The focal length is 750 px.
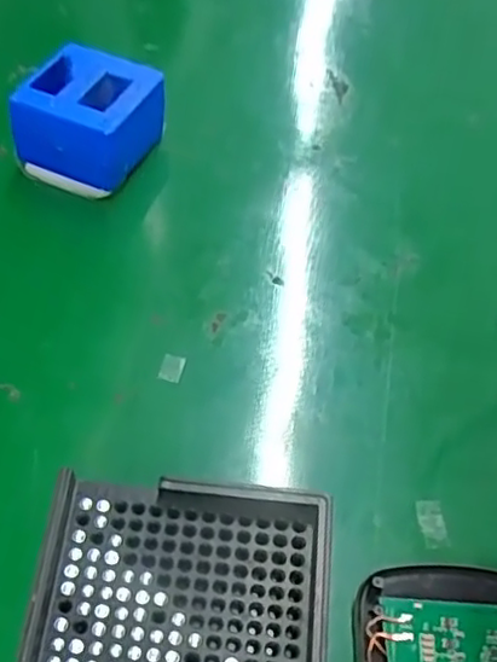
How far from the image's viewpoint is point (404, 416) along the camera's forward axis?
28.7cm

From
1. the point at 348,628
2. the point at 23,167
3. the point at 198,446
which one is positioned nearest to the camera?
the point at 348,628

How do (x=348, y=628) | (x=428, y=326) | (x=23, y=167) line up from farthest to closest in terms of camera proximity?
(x=23, y=167) → (x=428, y=326) → (x=348, y=628)

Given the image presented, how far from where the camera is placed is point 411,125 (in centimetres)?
38.7

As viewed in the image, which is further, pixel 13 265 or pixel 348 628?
pixel 13 265

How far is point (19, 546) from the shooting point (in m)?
0.246

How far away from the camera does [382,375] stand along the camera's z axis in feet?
0.980

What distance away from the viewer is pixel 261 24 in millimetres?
437

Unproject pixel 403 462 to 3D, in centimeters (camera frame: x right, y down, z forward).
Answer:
(5.7, 4.9, 27.5)

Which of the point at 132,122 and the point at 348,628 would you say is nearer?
the point at 348,628

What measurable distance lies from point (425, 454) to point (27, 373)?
155 mm

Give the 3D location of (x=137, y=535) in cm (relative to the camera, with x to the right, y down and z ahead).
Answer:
(-3.6, 6.7, 23.6)

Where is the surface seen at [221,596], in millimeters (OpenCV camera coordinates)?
(-8, 83, 224)

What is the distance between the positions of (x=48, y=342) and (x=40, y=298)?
2.4 centimetres

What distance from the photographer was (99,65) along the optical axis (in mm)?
355

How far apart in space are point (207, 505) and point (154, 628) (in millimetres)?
45

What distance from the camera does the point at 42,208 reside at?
348 millimetres

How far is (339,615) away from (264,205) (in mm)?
189

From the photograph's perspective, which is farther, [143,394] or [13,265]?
[13,265]

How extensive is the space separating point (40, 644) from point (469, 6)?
15.63 inches

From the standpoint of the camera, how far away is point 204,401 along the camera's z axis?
286 mm

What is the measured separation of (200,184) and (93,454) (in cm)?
14.8

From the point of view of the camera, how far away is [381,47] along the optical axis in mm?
423
